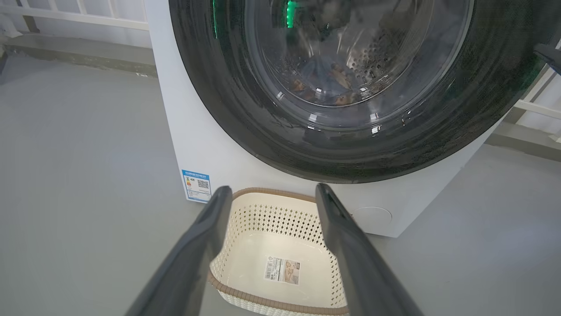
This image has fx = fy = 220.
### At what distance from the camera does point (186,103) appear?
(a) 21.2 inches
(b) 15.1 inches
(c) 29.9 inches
b

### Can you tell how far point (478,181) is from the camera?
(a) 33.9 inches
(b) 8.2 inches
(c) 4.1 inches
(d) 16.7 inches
a

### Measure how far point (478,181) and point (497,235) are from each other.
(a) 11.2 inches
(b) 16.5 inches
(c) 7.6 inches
a

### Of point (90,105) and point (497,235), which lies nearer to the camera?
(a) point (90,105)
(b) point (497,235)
b

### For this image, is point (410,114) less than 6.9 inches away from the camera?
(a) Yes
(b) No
b

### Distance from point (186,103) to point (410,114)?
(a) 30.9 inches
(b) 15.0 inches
b

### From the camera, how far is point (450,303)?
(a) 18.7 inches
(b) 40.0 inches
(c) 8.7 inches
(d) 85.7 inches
a

